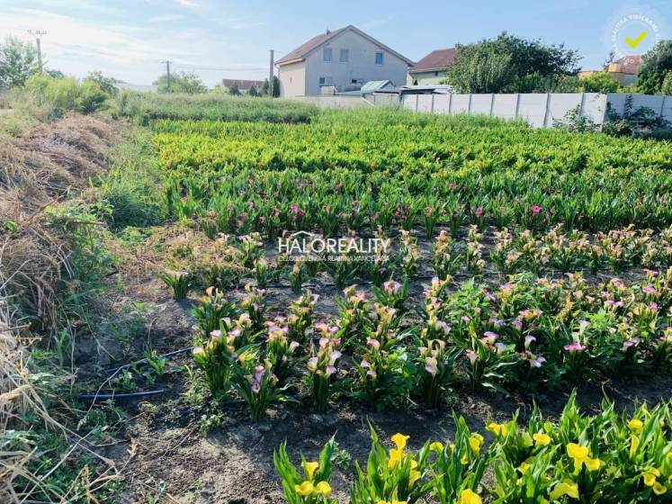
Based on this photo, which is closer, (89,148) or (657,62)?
(89,148)

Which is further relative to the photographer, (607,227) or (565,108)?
(565,108)

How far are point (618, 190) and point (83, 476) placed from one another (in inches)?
319

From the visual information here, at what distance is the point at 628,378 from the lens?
3315 mm

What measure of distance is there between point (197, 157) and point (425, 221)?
15.2ft

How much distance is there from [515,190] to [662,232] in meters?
2.26

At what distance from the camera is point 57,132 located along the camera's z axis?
9341mm

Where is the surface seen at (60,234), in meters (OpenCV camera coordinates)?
(-2.07, -0.13, 3.74)

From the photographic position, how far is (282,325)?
11.0ft

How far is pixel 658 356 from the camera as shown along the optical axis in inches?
131

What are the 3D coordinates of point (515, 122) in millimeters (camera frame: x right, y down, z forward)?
(7066, -5097, 19808)

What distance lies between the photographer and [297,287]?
4.42 m

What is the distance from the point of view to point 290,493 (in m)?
1.93

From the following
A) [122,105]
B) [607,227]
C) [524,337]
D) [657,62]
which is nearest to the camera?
[524,337]

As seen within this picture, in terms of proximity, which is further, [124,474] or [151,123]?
[151,123]

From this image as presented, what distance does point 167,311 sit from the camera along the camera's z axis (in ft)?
13.1

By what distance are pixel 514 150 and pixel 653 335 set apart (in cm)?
857

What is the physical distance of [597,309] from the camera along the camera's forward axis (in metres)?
3.83

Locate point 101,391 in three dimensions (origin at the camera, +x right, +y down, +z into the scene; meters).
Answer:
(-1.39, 0.83, 2.95)

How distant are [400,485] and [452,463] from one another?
224 mm

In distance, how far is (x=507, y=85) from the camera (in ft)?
98.8

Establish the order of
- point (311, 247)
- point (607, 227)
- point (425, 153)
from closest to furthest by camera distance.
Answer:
point (311, 247) < point (607, 227) < point (425, 153)

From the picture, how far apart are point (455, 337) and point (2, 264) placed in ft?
9.87
